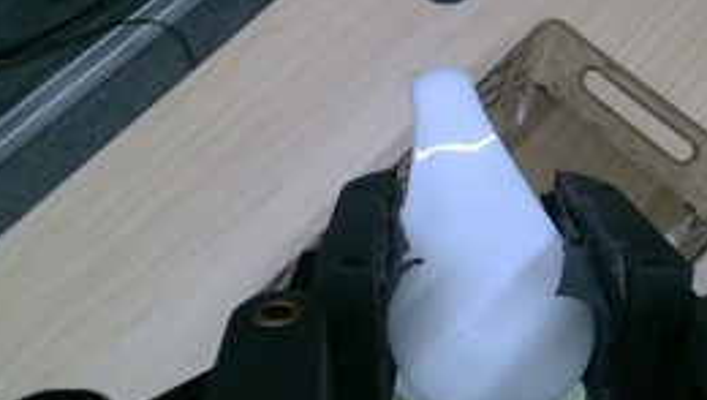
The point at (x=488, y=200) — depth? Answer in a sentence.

The point at (x=488, y=200) appears at a camera distance of 10.8 centimeters.

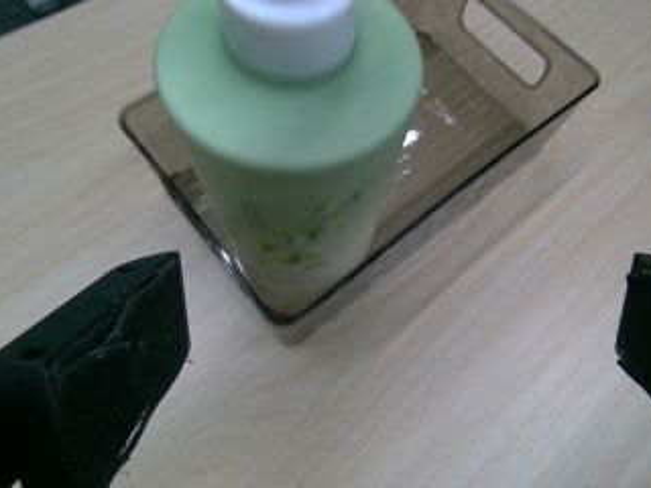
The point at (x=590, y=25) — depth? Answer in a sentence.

The point at (x=590, y=25) appears at a camera distance of 39.5 centimeters.

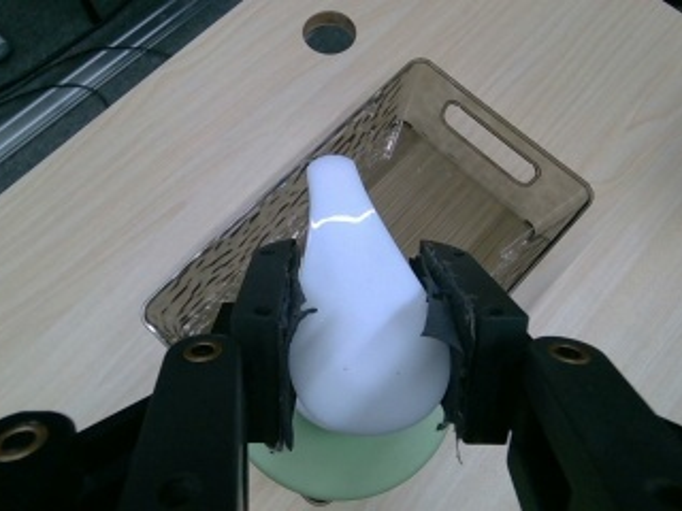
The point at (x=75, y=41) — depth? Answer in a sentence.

The point at (x=75, y=41) appears at a camera distance of 111.7 centimeters.

